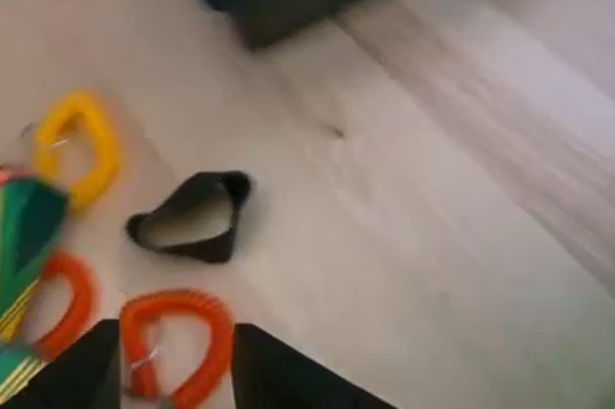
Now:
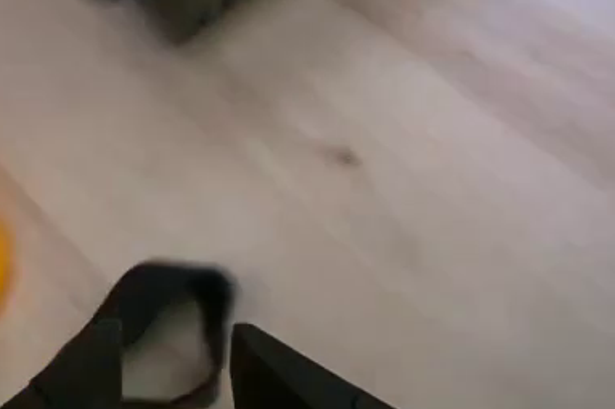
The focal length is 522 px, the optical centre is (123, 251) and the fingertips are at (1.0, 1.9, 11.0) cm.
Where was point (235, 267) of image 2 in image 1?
[256, 176]
